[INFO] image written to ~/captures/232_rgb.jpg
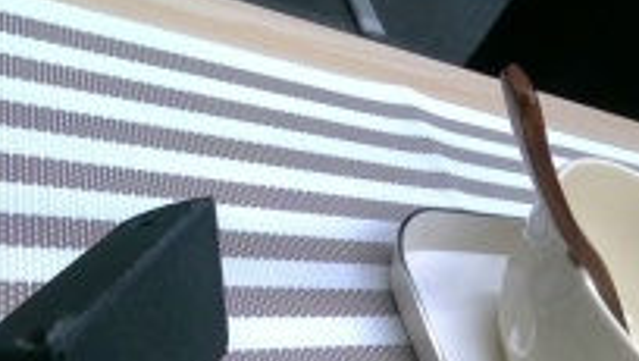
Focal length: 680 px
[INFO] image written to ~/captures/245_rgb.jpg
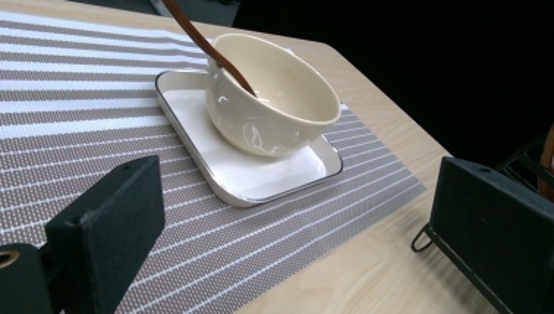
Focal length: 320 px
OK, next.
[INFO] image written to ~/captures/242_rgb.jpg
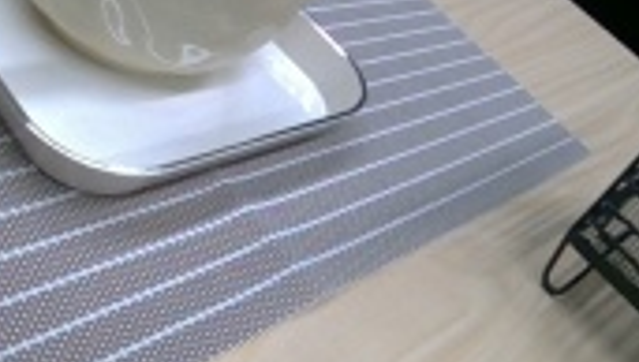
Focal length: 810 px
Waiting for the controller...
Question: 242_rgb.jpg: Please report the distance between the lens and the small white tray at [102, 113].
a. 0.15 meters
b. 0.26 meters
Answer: b.

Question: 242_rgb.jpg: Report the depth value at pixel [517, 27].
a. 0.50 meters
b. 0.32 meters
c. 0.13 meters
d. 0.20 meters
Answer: a.

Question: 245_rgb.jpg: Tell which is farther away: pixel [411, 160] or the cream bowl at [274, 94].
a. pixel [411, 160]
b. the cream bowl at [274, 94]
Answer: a.

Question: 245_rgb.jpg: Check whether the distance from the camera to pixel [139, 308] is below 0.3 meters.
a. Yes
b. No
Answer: a.

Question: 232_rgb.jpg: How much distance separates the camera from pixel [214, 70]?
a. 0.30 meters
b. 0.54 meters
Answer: a.

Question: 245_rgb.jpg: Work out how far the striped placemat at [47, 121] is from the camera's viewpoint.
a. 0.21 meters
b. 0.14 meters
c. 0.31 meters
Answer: a.

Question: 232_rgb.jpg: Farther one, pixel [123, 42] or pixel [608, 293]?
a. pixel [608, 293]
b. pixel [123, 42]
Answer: b.

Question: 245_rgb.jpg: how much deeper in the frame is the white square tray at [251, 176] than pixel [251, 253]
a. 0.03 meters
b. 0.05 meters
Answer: b.

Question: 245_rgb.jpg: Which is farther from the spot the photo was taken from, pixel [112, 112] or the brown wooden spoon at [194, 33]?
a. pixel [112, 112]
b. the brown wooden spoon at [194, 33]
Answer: a.

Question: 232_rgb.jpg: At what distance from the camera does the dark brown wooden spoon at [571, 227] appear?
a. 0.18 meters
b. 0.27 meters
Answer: a.

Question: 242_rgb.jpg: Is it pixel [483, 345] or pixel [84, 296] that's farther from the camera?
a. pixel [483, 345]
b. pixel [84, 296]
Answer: a.

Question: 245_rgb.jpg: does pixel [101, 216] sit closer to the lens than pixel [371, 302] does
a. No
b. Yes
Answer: b.

